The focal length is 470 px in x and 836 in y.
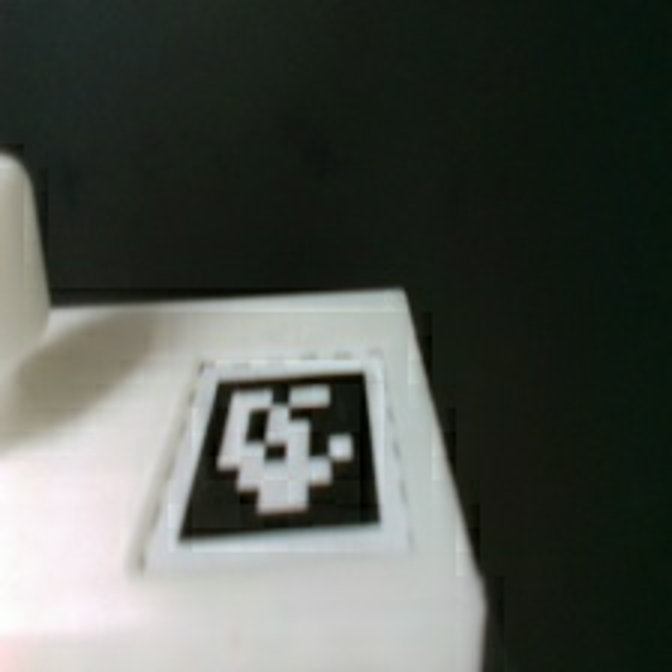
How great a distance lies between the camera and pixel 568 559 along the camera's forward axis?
153mm

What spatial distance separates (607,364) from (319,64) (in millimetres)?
96

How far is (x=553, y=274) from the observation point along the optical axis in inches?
5.26

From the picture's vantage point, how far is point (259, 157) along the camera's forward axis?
0.416ft

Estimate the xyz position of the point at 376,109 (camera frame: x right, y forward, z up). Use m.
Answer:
(0.009, 0.124, 0.033)

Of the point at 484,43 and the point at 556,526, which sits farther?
the point at 556,526

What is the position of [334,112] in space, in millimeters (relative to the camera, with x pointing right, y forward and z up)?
(-2, 124, 32)

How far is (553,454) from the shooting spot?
14.5 cm

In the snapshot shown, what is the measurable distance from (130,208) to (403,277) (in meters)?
0.08

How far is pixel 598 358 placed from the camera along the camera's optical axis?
0.14 m

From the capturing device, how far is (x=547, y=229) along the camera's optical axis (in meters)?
0.13

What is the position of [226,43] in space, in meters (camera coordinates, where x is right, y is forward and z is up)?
(-0.029, 0.121, 0.041)

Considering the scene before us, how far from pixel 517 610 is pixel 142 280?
0.428 feet

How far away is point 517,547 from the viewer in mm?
152

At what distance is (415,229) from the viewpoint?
5.15 inches

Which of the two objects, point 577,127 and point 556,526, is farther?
point 556,526

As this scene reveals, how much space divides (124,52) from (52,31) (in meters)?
0.02

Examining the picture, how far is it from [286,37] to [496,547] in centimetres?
10.7

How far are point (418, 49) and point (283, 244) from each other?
4.6cm

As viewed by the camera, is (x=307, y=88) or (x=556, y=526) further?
(x=556, y=526)

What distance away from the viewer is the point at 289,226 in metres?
0.13
